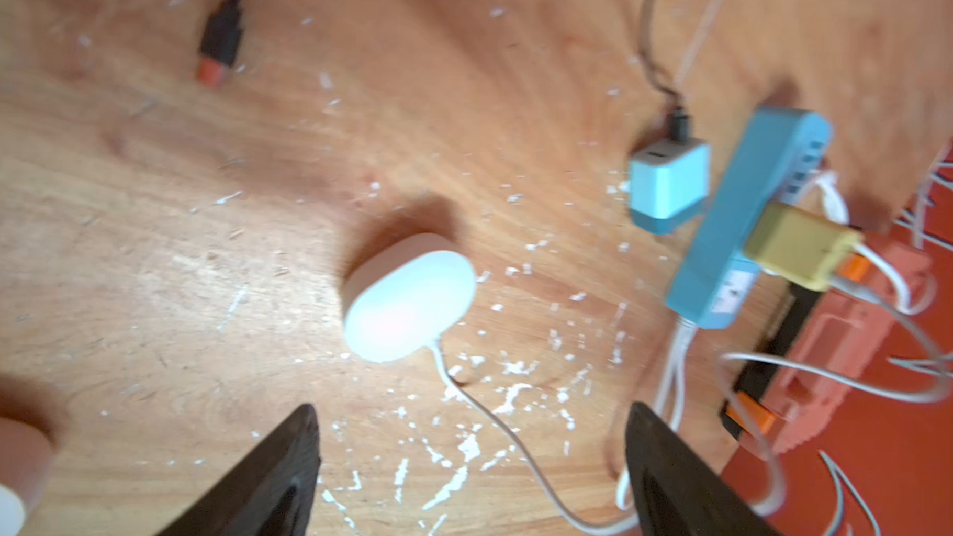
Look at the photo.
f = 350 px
> For the blue power strip at (786, 138) to reach the yellow adapter at (800, 246), which vertical direction in the image does it need to move?
A. up B. down
B
> Would a 20 centimeters advance along the gripper axis move the fingertips beyond the level of the yellow adapter at (800, 246)?
A. No B. Yes
B
> Is the blue power strip at (786, 138) located right of the jaws in this frame?
A. Yes B. No
A
> In the frame, is the yellow adapter at (800, 246) left or right of the gripper jaws?
A. right B. left
A
